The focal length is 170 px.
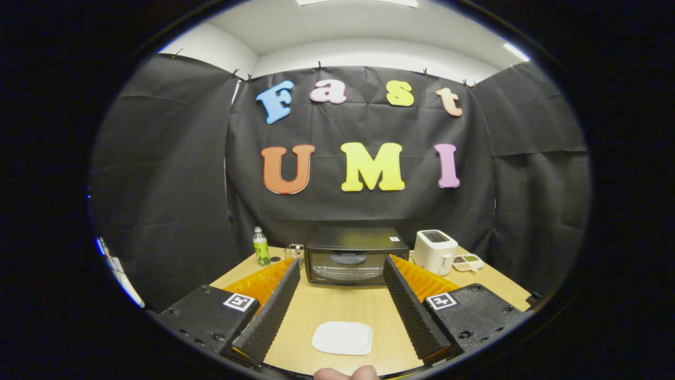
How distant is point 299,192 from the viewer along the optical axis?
2.916ft

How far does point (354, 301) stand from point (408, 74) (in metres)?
1.554

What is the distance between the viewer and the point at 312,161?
2.957 ft

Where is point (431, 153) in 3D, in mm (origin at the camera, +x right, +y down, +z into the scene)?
(524, -262, 880)

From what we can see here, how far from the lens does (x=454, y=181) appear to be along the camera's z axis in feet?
2.800

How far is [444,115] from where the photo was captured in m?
0.856

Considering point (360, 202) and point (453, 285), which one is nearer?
point (453, 285)

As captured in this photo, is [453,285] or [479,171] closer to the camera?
[453,285]

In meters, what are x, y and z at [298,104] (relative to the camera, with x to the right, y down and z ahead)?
(-0.276, -0.632, 0.896)

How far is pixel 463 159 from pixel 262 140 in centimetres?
125.1

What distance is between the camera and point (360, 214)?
2.878 ft

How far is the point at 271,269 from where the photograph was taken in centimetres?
11.4

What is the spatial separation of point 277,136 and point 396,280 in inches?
39.58

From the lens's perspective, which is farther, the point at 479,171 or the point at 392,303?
the point at 479,171

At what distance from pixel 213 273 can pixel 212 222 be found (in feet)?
1.143

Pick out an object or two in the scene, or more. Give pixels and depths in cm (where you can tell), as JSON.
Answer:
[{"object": "small dark cap", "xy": [275, 259]}, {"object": "white pop-up toaster", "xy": [435, 251], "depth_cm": 49.9}, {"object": "pale wooden table", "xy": [327, 311], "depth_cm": 38.1}, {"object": "small divided dish", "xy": [468, 261], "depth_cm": 54.5}, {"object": "flat white square plate", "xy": [343, 338]}]

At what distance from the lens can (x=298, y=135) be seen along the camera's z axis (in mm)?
904

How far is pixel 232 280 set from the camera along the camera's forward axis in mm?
465
